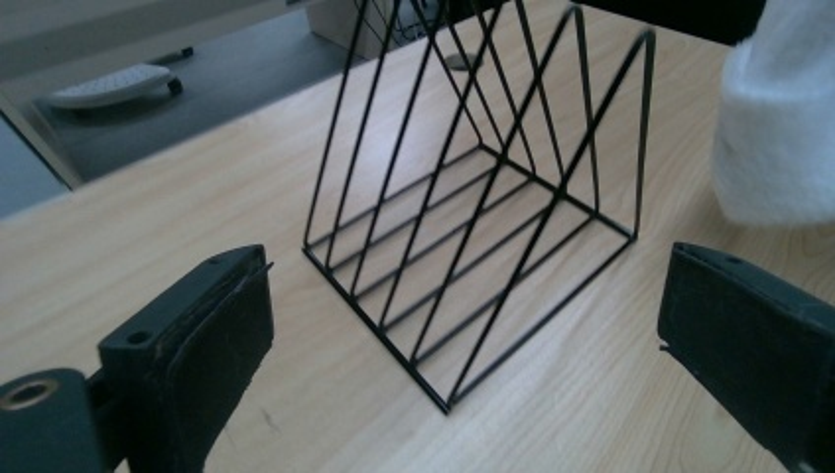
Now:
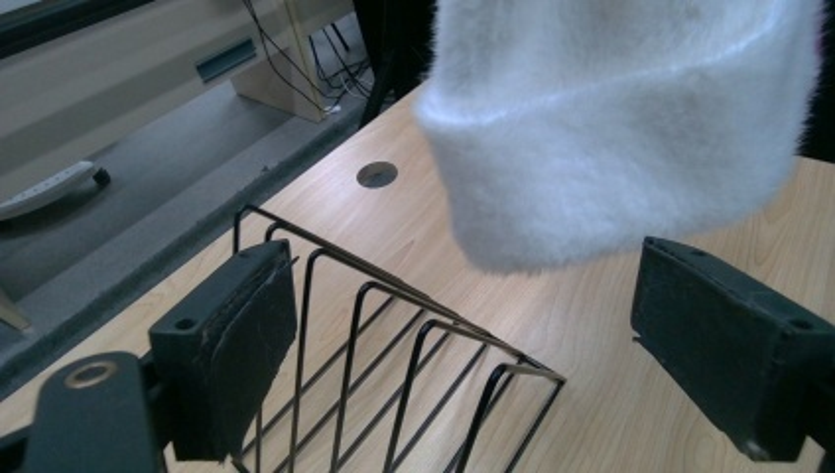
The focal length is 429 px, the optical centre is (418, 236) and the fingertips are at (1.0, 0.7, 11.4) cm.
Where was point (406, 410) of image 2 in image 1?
[470, 239]
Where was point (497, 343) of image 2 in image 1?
[571, 200]
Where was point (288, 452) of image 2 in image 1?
[363, 245]
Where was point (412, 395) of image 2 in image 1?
[477, 229]
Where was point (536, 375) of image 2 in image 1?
[609, 230]
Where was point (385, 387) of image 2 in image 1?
[453, 218]
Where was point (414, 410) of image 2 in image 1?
[478, 241]
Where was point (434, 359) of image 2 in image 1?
[502, 206]
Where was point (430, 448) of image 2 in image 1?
[493, 269]
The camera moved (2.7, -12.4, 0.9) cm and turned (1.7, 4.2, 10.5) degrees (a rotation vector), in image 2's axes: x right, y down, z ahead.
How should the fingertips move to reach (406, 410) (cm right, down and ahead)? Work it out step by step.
Match in image 1: (470, 239)
Lens distortion: small
Without the rotation = (470, 239) rotated by (-1.7, -4.2, -10.5) degrees = (439, 245)
Parallax in y = 245 - 410 = -165 px
Pixels from centre = 245 - 236 = 9 px
Depth = (focal length * move down - pixels from centre * move ahead) / parallax = (429 * (-12.4) - 9 * 0.9) / (-165) = (-5319.6 - 8.1) / (-165) = -5327.7 / (-165) = 32.3 cm
Right of the camera = (x - centre x) * depth / focal length = (406 - 418) * 32.3 / 429 = -0.9 cm
Down from the camera = (y - centre y) * depth / focal length = (410 - 236) * 32.3 / 429 = 13.1 cm
From the fingertips = (right, down, depth) - fingertips = (-0.9, 13.1, 32.3) - (1.0, 0.7, 11.4) = (-1.9, 12.4, 20.9) cm
Is that point where the fingertips would close? no
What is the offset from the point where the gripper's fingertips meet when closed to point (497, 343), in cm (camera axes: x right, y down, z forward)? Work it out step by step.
Match in image 1: (571, 200)
Lens distortion: small
Without the rotation = (571, 200) rotated by (-1.7, -4.2, -10.5) degrees = (529, 190)
Parallax in y = 190 - 343 = -153 px
Pixels from centre = 190 - 236 = -46 px
Depth = (focal length * move down - pixels from centre * move ahead) / parallax = (429 * (-12.4) - (-46) * 0.9) / (-153) = (-5319.6 - (-41.4)) / (-153) = -5278.2 / (-153) = 34.5 cm
Right of the camera = (x - centre x) * depth / focal length = (497 - 418) * 34.5 / 429 = 6.4 cm
Down from the camera = (y - centre y) * depth / focal length = (343 - 236) * 34.5 / 429 = 8.6 cm
From the fingertips = (right, down, depth) - fingertips = (6.4, 8.6, 34.5) - (1.0, 0.7, 11.4) = (5.4, 7.9, 23.1) cm
Is that point where the fingertips would close? no
